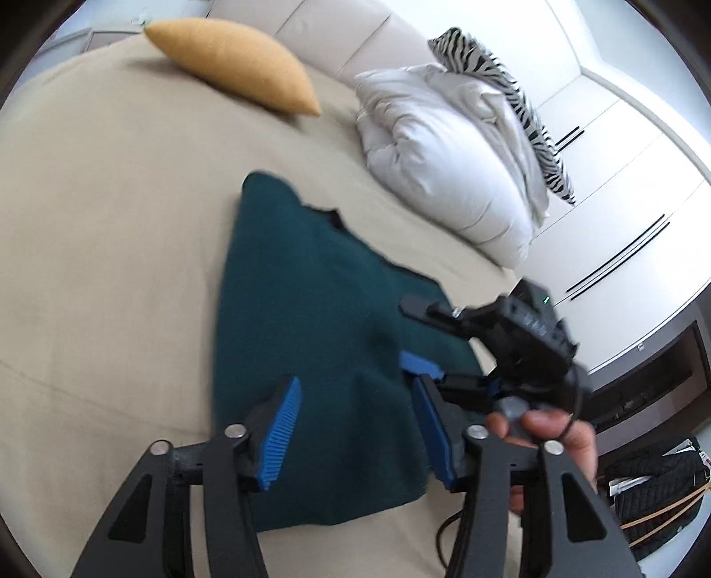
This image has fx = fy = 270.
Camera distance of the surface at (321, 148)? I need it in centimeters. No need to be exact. The depth is 46 cm.
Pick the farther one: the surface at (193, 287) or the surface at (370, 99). The surface at (370, 99) is the more distant one.
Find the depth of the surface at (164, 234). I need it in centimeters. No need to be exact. Roughly 17 cm from the viewpoint.
